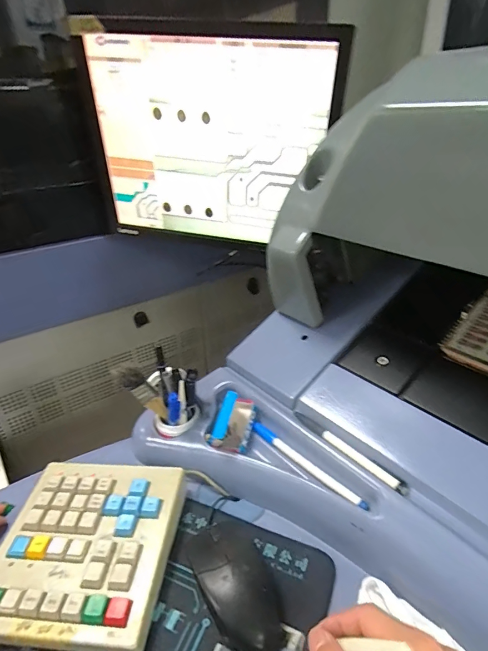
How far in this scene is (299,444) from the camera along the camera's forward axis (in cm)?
41.7

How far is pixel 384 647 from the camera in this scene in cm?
23.1

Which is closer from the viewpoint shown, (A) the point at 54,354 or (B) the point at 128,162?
(B) the point at 128,162

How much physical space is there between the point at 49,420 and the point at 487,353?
2.837 ft

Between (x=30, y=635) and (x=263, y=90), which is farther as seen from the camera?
(x=263, y=90)

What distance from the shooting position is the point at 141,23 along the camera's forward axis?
502mm

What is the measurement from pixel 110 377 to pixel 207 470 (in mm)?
555

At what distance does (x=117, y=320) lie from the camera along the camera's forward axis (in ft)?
2.871

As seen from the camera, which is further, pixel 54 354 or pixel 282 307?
pixel 54 354

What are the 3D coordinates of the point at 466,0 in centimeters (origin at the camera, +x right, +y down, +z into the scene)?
(50.1, -73.1, 87.9)

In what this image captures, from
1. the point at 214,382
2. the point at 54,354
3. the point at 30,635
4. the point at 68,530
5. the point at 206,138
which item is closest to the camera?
the point at 30,635

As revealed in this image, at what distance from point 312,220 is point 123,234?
408mm

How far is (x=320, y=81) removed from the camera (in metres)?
0.488

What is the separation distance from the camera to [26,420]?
0.854 meters

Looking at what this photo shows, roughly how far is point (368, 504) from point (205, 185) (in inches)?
19.26

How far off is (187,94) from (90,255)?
13.07 inches

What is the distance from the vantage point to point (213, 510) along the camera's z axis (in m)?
0.415

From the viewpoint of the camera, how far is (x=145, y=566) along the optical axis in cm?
34.4

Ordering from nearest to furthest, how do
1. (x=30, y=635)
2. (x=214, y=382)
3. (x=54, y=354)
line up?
(x=30, y=635)
(x=214, y=382)
(x=54, y=354)

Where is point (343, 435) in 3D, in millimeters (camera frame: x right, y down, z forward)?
(102, 113, 402)

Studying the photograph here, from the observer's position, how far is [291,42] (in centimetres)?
46.9

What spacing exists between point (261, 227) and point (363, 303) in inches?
8.74

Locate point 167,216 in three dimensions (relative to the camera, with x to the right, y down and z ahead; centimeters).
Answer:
(-13.2, -18.6, 66.7)
